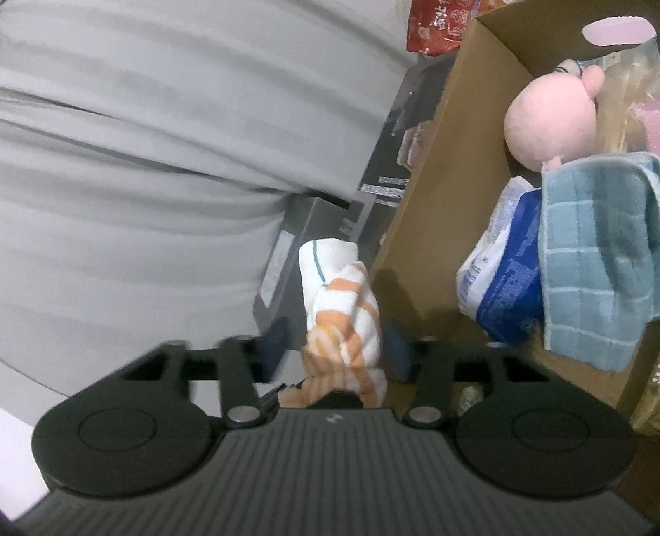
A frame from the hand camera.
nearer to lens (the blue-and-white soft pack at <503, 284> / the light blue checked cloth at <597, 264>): the light blue checked cloth
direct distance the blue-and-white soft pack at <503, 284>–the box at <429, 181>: 4in
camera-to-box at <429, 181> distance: 10in
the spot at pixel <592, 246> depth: 6in
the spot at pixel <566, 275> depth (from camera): 6in
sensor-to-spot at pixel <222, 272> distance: 48in
